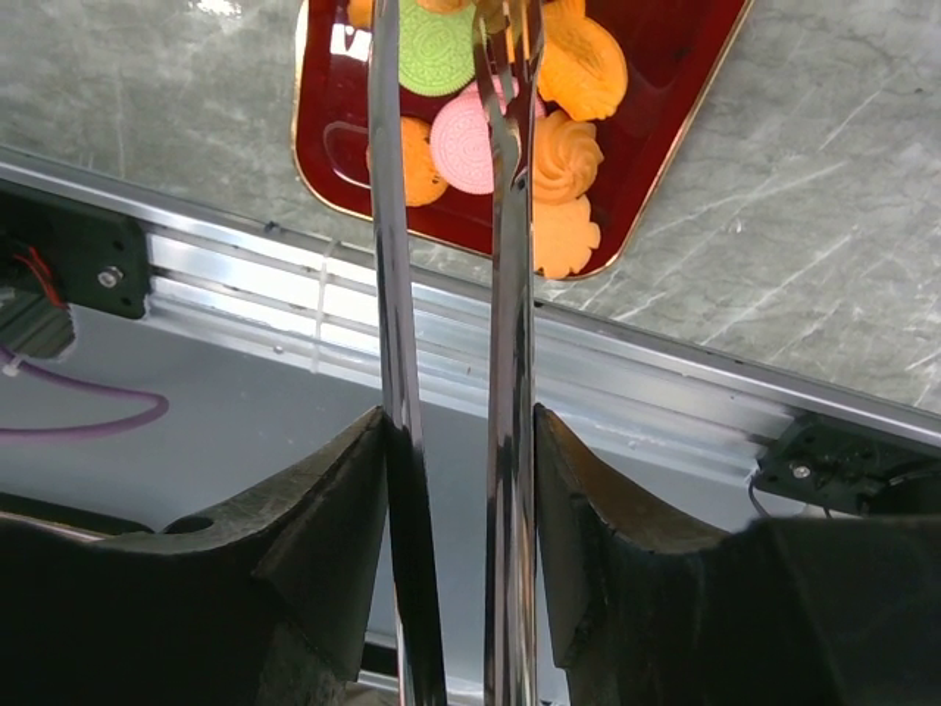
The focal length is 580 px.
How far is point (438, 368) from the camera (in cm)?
36.7
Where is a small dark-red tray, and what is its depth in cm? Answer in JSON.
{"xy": [674, 40], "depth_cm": 23.9}
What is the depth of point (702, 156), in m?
0.27
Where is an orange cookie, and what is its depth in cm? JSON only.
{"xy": [566, 236], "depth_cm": 28.2}
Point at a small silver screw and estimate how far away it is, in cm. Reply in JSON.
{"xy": [109, 278], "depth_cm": 34.0}
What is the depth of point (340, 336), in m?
0.36
